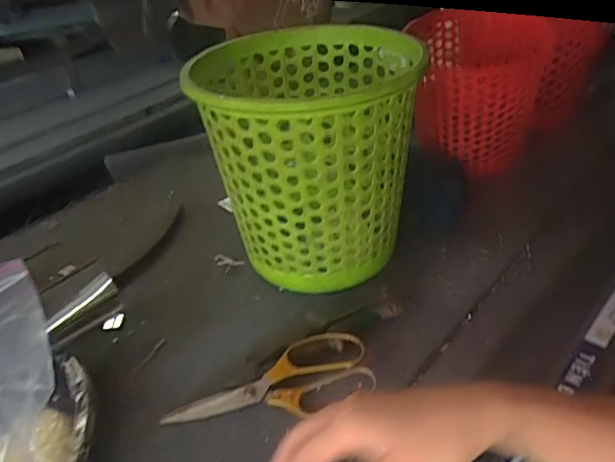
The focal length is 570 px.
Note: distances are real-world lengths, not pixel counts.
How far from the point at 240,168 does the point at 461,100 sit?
1.152 feet

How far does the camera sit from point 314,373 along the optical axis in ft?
1.777

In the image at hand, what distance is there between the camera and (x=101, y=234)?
2.751 feet

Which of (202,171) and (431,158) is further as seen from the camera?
(202,171)

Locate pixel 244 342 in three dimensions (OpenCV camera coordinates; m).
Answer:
(-0.068, 0.119, 0.604)

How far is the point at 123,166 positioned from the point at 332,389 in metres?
0.635

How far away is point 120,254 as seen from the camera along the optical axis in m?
0.861

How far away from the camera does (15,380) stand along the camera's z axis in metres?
0.477

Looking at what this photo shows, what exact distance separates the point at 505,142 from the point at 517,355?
1.239 feet

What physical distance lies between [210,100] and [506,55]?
57.6 cm

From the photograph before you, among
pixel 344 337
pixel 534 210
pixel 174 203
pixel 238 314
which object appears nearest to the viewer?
pixel 344 337

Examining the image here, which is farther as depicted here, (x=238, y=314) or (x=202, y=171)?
(x=202, y=171)

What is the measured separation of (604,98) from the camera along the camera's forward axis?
0.991 m

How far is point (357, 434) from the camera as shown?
1.141ft

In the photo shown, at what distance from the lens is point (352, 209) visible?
1.905ft

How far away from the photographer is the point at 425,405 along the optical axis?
356mm

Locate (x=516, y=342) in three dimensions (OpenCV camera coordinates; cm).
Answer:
(20.4, 10.8, 55.0)

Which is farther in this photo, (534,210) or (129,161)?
(129,161)

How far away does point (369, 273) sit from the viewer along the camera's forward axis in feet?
2.126

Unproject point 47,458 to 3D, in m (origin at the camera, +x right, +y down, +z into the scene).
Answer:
(-0.211, 0.185, 0.459)

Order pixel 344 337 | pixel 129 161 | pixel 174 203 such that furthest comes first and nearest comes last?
pixel 129 161, pixel 174 203, pixel 344 337

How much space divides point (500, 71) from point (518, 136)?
0.458 ft

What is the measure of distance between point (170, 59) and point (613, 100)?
1.006 m
